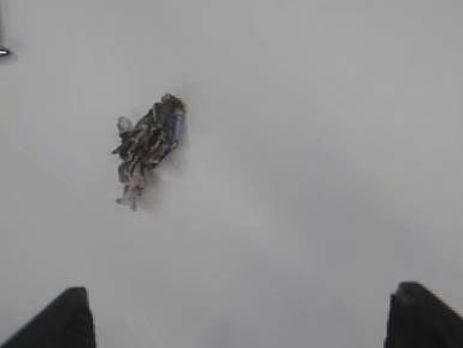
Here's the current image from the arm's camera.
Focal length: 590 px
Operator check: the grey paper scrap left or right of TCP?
left
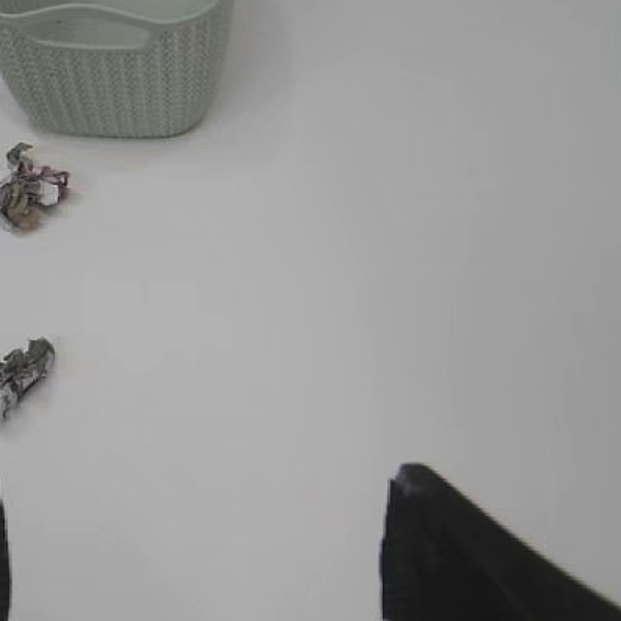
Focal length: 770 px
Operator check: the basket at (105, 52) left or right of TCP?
left
